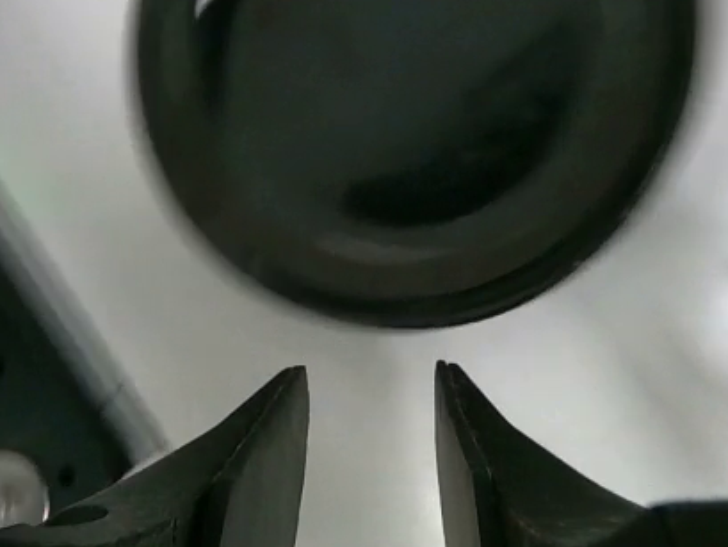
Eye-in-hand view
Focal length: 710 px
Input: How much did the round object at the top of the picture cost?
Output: The photo gives no way to tell its price.
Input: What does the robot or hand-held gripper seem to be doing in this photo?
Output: It seems to be reaching towards or moving near a dish, perhaps to pick it up.
Input: the depth at the black plate near (419, 82)? Reply in plain English.
Output: Close to 192 mm.
Input: Estimate how far the black plate near (419, 82) lies from the surface at (501, 120) in the physical scene. Reply in plain English.
Output: My estimate is 25 mm.
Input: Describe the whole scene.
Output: Two dark gripper fingers point up from the bottom edge towards a round, shiny black dish, which is cut off by the top of the frame. The surface behind them is pale and slightly blurry. At the lower left is part of something dark with a lighter edge and a shiny round metallic-looking piece.
Input: Is the separation between the surface at (282, 145) and the camera under 120 mm?
Output: no
